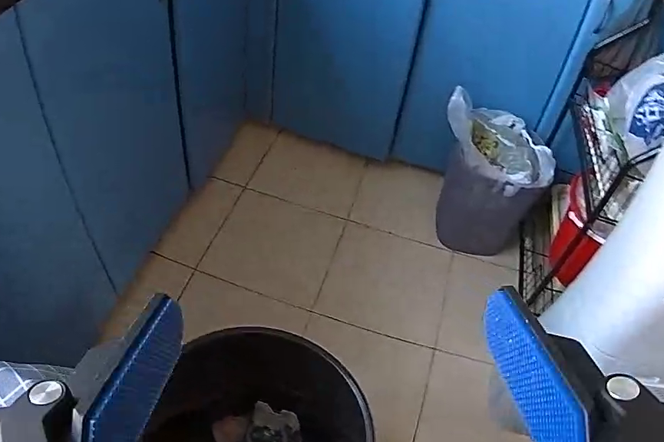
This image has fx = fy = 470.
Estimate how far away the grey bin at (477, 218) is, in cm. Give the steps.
Real size ≈ 21.5 cm
Edges: (441, 190), (517, 226)
Size in pixels = √((517 - 441)² + (226 - 190)²) = 84 px
Depth = focal length · real size / size in pixels = 470 · 21.5 / 84 = 120.3 cm
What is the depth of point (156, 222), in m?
1.068
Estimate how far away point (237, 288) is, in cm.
107.5
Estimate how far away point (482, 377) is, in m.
0.970
